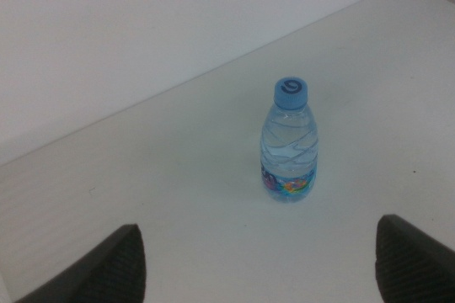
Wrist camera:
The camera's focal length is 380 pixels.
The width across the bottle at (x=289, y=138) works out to 6.1 cm.
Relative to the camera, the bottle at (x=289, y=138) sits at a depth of 37.8 cm.
